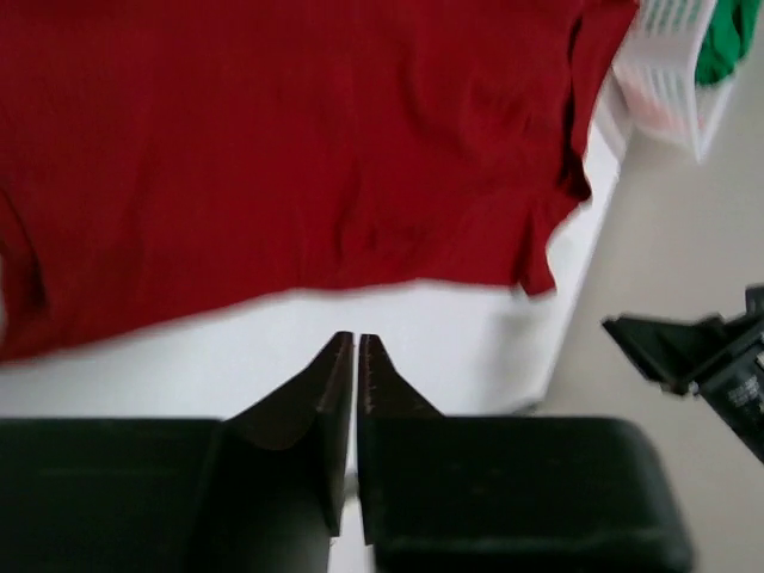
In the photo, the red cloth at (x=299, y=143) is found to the left of the gripper.
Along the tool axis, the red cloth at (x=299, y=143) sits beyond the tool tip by 13.3 cm.
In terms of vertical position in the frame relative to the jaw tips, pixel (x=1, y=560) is further down.
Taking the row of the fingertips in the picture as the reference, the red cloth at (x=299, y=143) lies above it.
